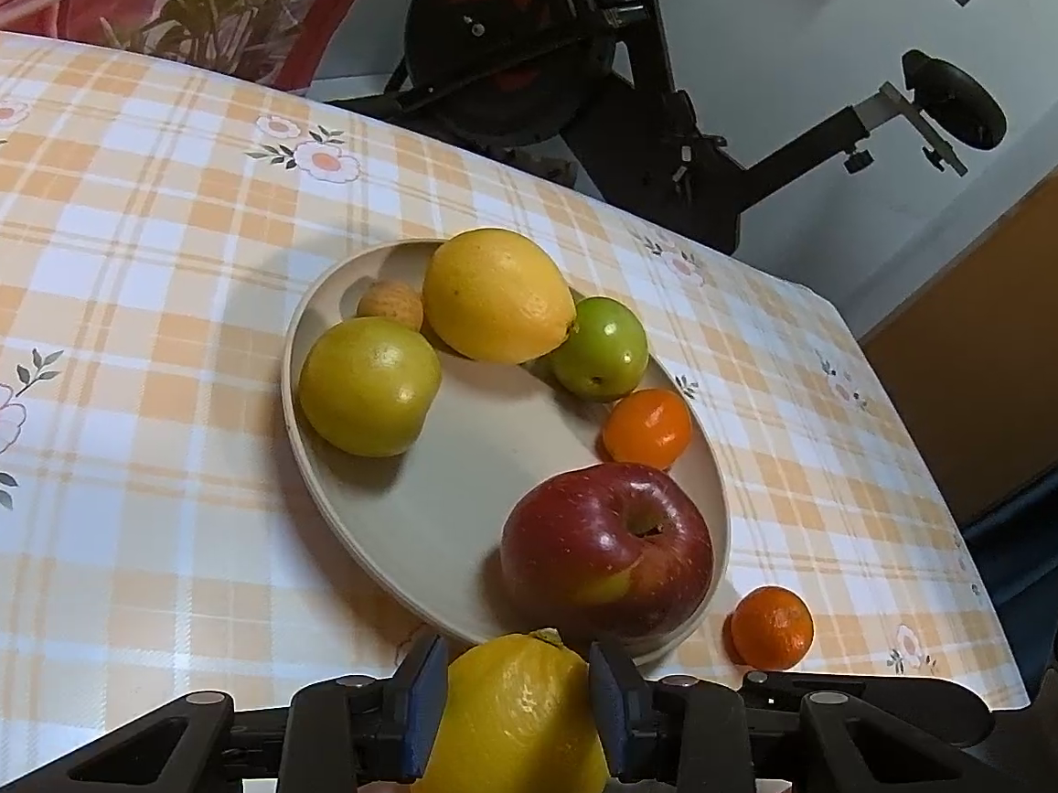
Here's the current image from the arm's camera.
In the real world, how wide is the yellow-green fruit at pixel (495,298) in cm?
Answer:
Looks like 6.0 cm.
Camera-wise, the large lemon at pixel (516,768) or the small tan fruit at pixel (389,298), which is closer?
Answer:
Closer: the large lemon
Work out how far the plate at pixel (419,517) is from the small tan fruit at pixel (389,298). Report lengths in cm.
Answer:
Best guess: 8.5 cm.
